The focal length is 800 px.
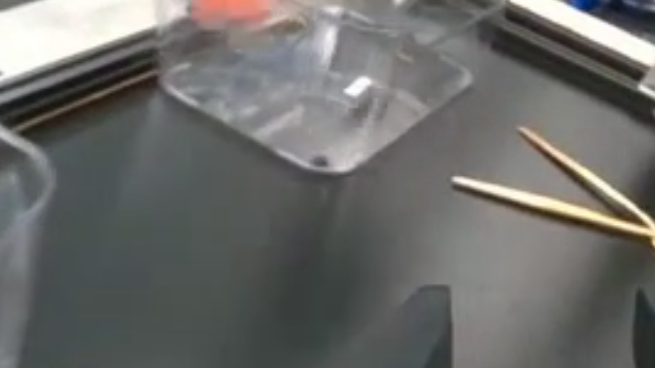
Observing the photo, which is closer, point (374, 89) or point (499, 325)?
point (499, 325)

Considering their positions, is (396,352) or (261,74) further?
(261,74)

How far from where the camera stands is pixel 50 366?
1.145 feet

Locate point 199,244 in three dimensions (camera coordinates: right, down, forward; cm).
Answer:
(-6.3, 3.1, 42.7)

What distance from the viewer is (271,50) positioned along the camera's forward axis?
48.1 centimetres

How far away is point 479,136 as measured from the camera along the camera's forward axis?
1.887 ft

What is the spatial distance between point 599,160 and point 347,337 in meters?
0.293

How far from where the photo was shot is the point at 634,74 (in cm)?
71.3

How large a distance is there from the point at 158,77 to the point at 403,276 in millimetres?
222

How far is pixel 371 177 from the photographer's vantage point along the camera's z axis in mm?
507

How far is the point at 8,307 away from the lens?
0.296 meters

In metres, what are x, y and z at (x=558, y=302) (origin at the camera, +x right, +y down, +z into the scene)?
(0.132, 0.068, 0.441)

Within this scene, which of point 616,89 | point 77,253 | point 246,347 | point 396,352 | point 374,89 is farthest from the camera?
point 616,89

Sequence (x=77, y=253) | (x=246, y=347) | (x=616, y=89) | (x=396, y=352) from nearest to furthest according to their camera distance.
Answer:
(x=396, y=352)
(x=246, y=347)
(x=77, y=253)
(x=616, y=89)

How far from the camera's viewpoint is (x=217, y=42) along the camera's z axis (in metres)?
0.500

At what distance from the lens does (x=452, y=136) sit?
56.7 centimetres

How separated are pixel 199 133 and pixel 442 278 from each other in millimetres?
176

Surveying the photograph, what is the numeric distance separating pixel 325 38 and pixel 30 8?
6.719 feet

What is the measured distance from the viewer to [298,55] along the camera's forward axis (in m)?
0.474

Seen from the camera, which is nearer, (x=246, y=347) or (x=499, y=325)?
(x=246, y=347)

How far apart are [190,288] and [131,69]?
18.9cm

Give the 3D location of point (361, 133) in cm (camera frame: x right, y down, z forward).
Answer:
(2.3, -3.1, 50.0)

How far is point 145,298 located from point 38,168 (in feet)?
0.411
